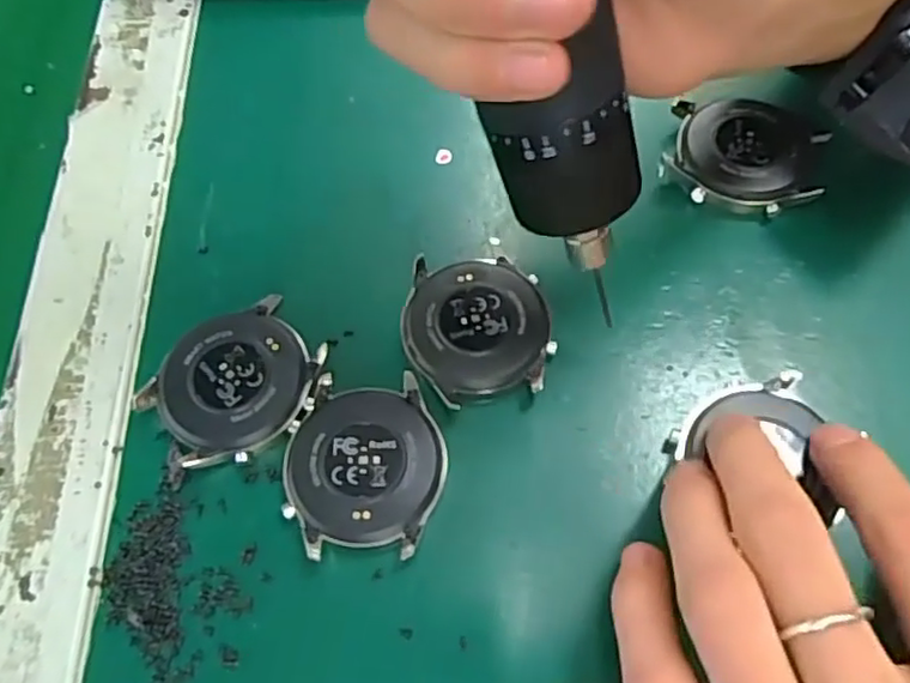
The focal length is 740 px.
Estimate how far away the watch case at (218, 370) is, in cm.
22.6
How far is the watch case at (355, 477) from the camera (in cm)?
21.4
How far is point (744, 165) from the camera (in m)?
0.248
